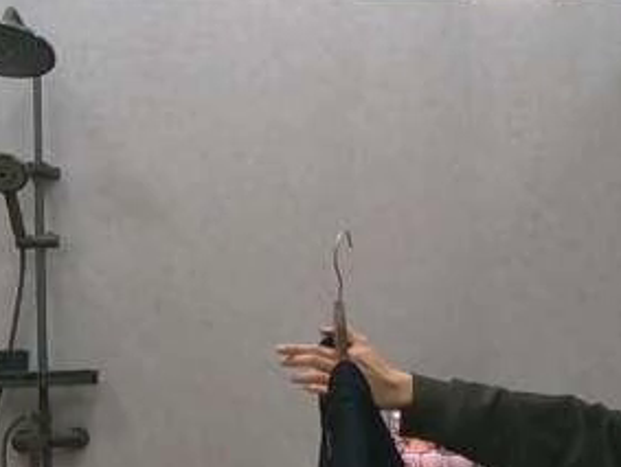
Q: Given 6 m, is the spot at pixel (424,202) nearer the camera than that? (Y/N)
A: Y.
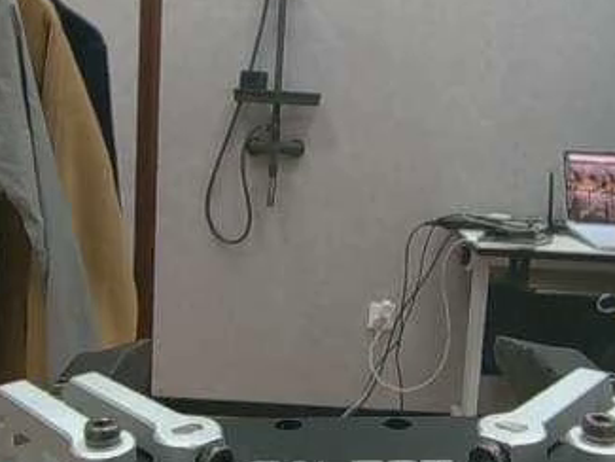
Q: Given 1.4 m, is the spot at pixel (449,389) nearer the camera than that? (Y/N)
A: N.
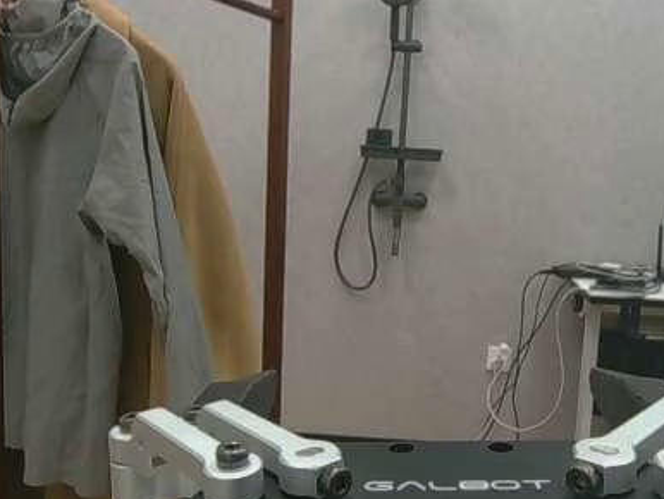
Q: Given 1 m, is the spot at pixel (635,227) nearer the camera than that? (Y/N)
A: N.
